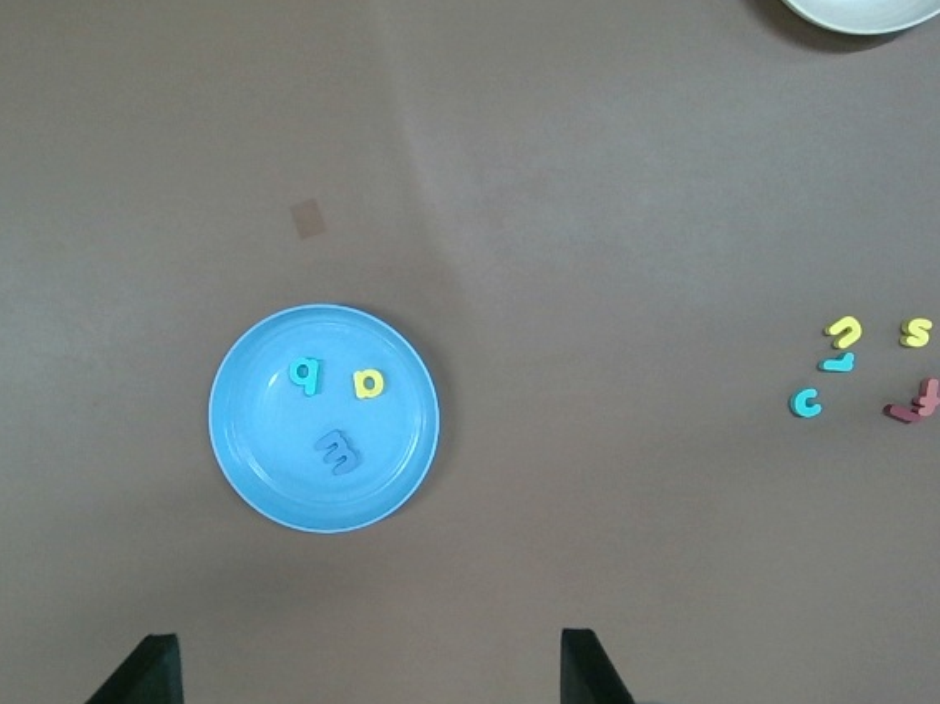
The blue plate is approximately 198 mm in width.
